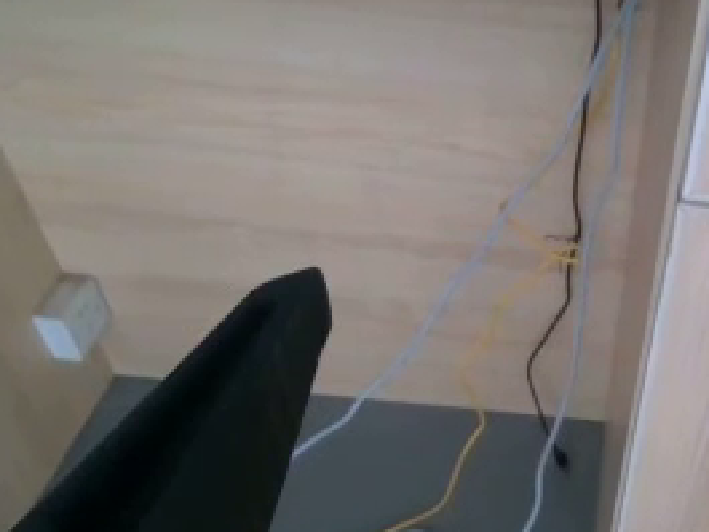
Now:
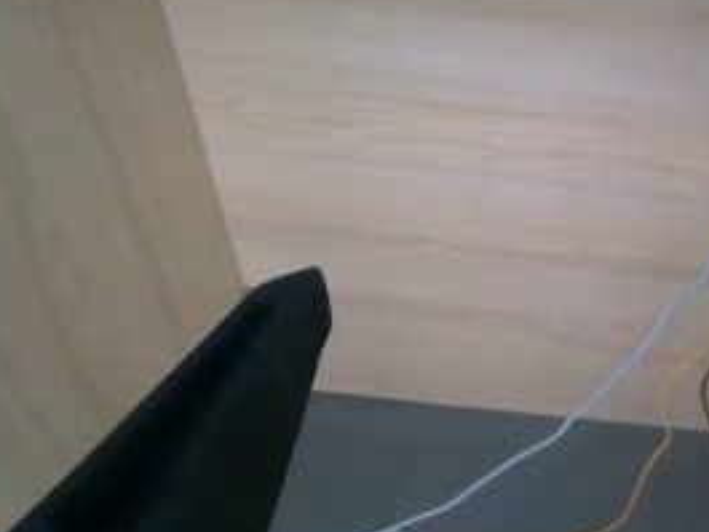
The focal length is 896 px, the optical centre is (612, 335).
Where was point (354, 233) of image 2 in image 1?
[159, 217]
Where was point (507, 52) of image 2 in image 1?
[269, 29]
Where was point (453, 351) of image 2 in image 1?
hidden
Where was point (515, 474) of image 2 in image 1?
[343, 459]
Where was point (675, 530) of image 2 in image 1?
[498, 514]
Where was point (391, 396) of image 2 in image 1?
hidden
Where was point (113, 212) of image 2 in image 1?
out of view
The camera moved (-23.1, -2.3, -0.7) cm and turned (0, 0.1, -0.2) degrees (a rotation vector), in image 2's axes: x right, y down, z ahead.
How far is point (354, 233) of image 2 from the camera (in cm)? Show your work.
Same point in image 1: (159, 217)
Lens distortion: small
Without the rotation = (159, 217) rotated by (0, -0.1, 0.2) degrees = (157, 215)
Disparity in x = 157 - 354 = -197 px
Pixels from centre = 157 - 612 = -455 px
Depth = (focal length × move right - pixels from centre × move ahead) / disparity = (896 × (-23.1) - (-455) × (-0.7)) / (-197) = (-20697.6 - 318.5) / (-197) = -21016.1 / (-197) = 106.7 cm
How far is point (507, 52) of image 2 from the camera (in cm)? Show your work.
Same point in image 1: (269, 29)
Lens distortion: small
Without the rotation = (269, 29) rotated by (0, -0.1, 0.2) degrees = (268, 28)
Disparity in x = 268 - 507 = -239 px
Pixels from centre = 268 - 612 = -344 px
Depth = (focal length × move right - pixels from centre × move ahead) / disparity = (896 × (-23.1) - (-344) × (-0.7)) / (-239) = (-20697.6 - 240.8) / (-239) = -20938.4 / (-239) = 87.6 cm
